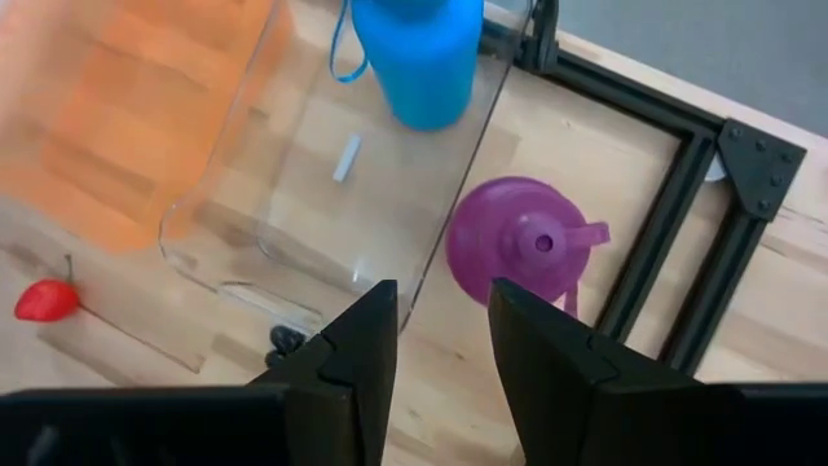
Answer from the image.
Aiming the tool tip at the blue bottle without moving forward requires 1 centimeter to the left and 7 centimeters up.
